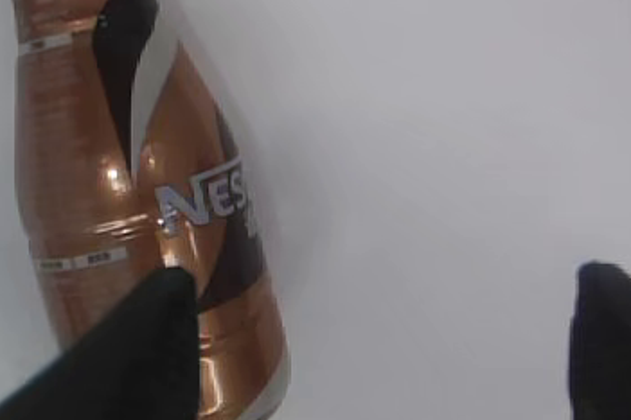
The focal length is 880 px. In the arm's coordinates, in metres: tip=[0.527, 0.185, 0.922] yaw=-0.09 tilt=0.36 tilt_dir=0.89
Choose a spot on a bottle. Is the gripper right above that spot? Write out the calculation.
Bottle: at (128, 169)
Spot straight below the gripper: (276, 162)
Gap right in the image ≈ -0.041 m
Gap up in the image ≈ 0.007 m
Image right, in the arm's axes = (cos(yaw), sin(yaw)) = (cos(-0.09), sin(-0.09)) = (0.996, -0.090)
Image up, in the arm's axes = (-sin(yaw), cos(yaw)) = (0.090, 0.996)
Move = gap right * image right + gap up * image up = -0.041 * (0.996, -0.090) + 0.007 * (0.090, 0.996) = (-0.040, 0.011) m
New position = tip + move = (0.527, 0.185) + (-0.040, 0.011) = (0.487, 0.196) m
Distance to move = sqrt((-0.040)^2 + 0.011^2) = 0.041 m
Lined up (within 0.02 m)? 0.041 >= 0.02, so no
